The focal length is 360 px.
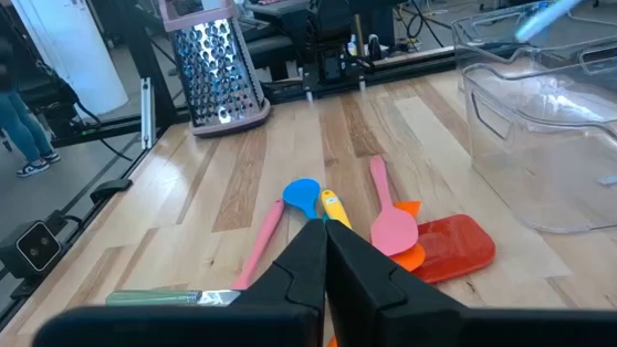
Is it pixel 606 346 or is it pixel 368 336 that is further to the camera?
pixel 368 336

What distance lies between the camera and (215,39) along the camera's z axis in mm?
626

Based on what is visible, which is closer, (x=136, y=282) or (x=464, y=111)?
(x=136, y=282)

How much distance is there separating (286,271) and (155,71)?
0.76 m

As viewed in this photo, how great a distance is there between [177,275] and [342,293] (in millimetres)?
310

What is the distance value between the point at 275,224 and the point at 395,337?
0.33m

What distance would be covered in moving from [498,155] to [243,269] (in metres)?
0.26

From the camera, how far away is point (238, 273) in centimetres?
33.6

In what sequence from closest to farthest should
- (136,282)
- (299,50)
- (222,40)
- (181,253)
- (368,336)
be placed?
(368,336) < (136,282) < (181,253) < (222,40) < (299,50)

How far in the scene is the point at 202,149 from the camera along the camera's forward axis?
0.61m

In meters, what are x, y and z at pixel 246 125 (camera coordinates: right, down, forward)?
(-0.115, -0.087, 0.651)

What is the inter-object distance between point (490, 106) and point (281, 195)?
242 millimetres

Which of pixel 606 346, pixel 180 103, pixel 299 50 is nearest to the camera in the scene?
pixel 606 346

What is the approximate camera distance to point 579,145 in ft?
0.89

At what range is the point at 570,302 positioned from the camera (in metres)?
0.25

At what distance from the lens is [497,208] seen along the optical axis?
35.0 cm

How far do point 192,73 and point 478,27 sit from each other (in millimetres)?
504

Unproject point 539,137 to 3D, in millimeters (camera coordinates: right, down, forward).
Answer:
(172, -27, 274)

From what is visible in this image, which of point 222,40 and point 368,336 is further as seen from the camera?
point 222,40

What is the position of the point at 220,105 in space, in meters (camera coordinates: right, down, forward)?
(-0.162, -0.124, 0.651)

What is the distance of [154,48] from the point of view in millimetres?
708

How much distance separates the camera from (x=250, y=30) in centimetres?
113.8

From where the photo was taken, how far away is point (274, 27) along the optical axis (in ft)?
3.71
